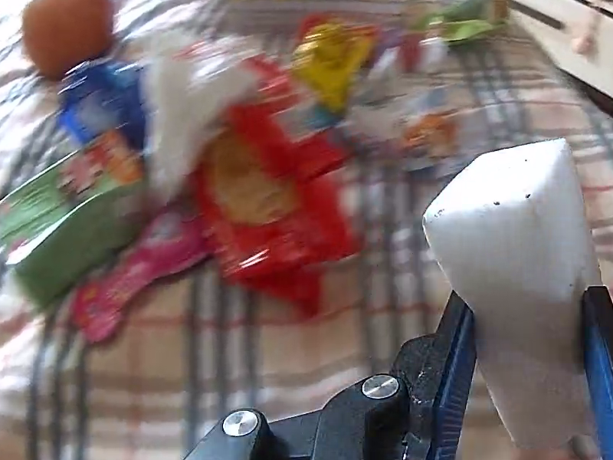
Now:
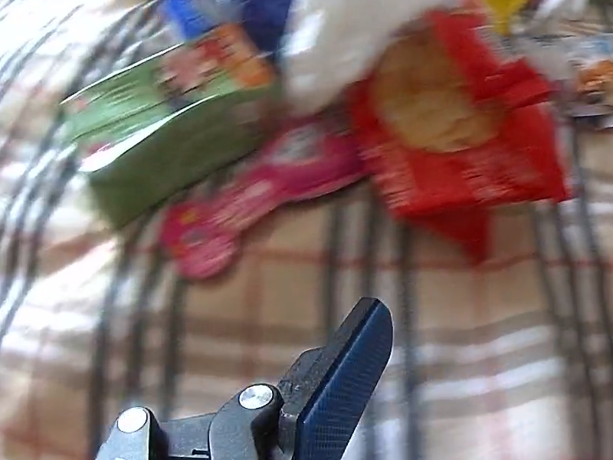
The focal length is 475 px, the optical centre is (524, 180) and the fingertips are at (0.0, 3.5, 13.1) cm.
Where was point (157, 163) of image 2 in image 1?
[62, 253]
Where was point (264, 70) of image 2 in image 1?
[136, 168]
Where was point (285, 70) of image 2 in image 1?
[149, 166]
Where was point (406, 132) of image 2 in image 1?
[232, 210]
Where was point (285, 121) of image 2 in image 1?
[153, 210]
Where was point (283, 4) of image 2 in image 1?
[141, 111]
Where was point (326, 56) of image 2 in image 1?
[166, 154]
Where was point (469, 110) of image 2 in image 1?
[276, 186]
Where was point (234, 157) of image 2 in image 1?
[123, 243]
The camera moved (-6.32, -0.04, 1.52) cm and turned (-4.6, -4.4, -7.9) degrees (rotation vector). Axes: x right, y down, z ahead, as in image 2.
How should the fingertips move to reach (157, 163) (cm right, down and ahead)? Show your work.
Match in image 1: (62, 253)
Lens distortion: too large to triangulate
Depth ≈ 13.2 cm
Right of the camera ≈ -13.1 cm
Down from the camera ≈ -0.6 cm
From the fingertips = (right, down, depth) - fingertips = (-13.1, -0.6, 13.2) - (0.0, 3.5, 13.1) = (-13.1, -4.1, 0.1) cm
Between the fingers? no
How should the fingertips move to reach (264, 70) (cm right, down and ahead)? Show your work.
Match in image 1: (136, 168)
Lens distortion: too large to triangulate
Depth ≈ 16.3 cm
Right of the camera ≈ -10.2 cm
Down from the camera ≈ -4.3 cm
From the fingertips = (right, down, depth) - fingertips = (-10.2, -4.3, 16.3) - (0.0, 3.5, 13.1) = (-10.2, -7.8, 3.2) cm
Between the fingers? no
